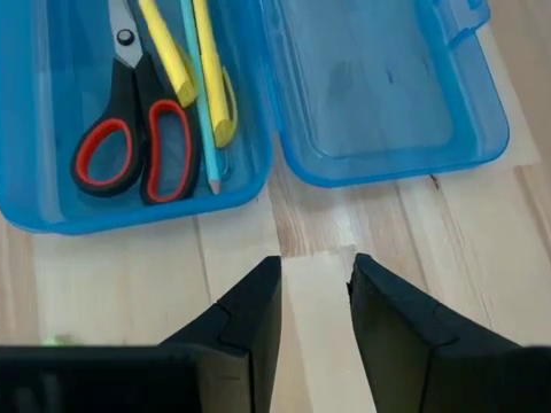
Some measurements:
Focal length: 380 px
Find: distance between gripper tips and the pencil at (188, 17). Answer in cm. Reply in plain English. The pencil at (188, 17) sits 20.3 cm from the gripper's fingertips.
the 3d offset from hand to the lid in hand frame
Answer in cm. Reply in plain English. Using the gripper's own axes, the move from the fingertips to the lid is 5.9 cm right, 3.1 cm up and 15.2 cm forward.
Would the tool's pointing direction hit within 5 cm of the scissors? No
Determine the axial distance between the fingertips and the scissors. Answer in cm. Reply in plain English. In the gripper's forward direction, the gap from the tips to the scissors measures 13.4 cm.
